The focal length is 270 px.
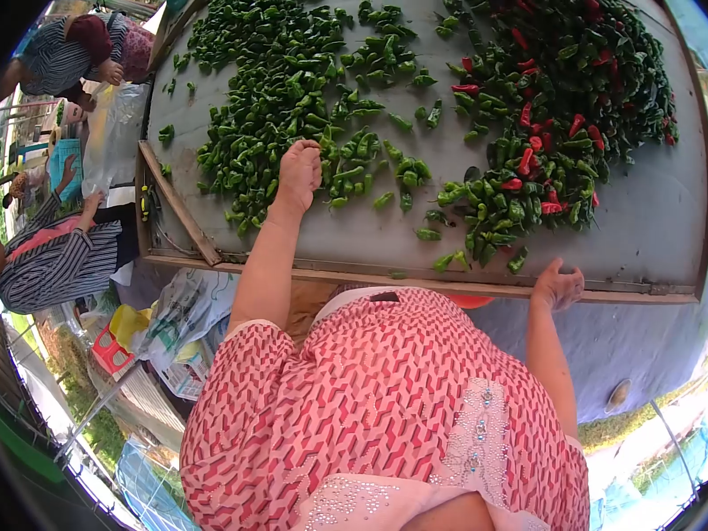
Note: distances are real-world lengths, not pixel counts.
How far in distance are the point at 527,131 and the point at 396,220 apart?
333 millimetres

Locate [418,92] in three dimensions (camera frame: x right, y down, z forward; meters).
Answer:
(0.125, -0.352, 0.458)

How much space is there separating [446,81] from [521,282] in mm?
454

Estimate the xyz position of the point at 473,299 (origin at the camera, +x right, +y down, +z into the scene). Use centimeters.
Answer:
(48.2, 14.0, 102.0)

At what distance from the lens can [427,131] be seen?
0.48 meters

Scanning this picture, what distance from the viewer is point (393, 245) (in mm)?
556

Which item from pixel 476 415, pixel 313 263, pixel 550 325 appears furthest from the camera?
pixel 313 263

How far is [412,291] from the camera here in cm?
46.3

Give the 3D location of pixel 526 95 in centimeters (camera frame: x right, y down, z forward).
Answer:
(33.6, -33.9, 37.8)

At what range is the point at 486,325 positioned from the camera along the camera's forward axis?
134.5cm

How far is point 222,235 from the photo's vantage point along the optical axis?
0.67 metres

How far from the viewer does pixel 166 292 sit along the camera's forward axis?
113.4 cm

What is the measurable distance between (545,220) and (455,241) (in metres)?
0.20

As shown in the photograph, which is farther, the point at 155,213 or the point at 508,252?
the point at 155,213

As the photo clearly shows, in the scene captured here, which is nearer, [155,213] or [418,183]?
[418,183]

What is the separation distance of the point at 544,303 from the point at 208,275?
125.8 centimetres

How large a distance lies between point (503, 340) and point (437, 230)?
51.04 inches

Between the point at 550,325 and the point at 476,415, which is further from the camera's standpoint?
the point at 550,325

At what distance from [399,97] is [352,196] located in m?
0.23

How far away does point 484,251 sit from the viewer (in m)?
0.50

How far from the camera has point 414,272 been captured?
563 mm

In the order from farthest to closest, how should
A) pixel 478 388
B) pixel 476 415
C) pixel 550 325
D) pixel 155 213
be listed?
pixel 155 213
pixel 550 325
pixel 478 388
pixel 476 415

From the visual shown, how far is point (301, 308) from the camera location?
3.917 ft
